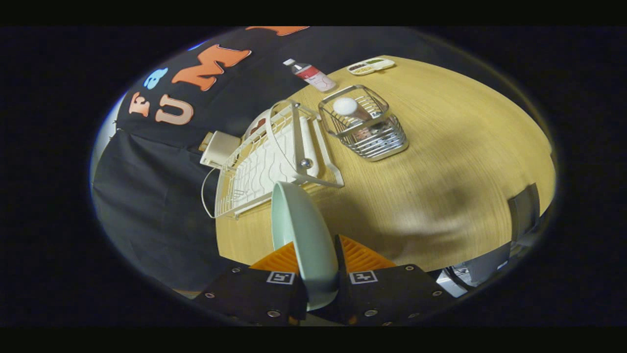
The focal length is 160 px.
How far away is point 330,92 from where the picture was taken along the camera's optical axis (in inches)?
14.90

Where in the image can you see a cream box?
[218,149]

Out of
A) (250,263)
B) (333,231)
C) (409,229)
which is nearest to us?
(409,229)

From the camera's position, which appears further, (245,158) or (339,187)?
(245,158)

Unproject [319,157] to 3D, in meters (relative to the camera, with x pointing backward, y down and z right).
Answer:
(-0.305, -0.050, 0.003)

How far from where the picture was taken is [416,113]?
195 millimetres

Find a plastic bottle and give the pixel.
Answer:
[311, 75]

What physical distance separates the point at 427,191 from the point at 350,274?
0.510 ft

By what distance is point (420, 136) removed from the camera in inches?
7.24

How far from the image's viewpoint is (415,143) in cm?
18.8

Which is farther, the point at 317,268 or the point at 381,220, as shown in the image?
the point at 381,220

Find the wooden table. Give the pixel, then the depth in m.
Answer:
[440, 186], 0.150 m

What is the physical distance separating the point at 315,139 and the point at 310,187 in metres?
0.121

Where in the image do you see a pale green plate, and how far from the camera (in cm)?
(301,231), 9.5 cm

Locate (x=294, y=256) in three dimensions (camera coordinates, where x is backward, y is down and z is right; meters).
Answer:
(-0.100, 0.063, -0.017)

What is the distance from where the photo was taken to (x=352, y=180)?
24.0 cm

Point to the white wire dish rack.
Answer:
[266,162]

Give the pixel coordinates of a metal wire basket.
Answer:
[365,125]

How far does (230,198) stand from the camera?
52.9 cm

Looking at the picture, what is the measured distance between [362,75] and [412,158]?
31.1cm

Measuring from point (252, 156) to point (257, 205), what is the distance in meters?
0.212

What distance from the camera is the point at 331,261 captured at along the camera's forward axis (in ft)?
0.289

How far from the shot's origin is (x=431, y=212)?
0.152 metres
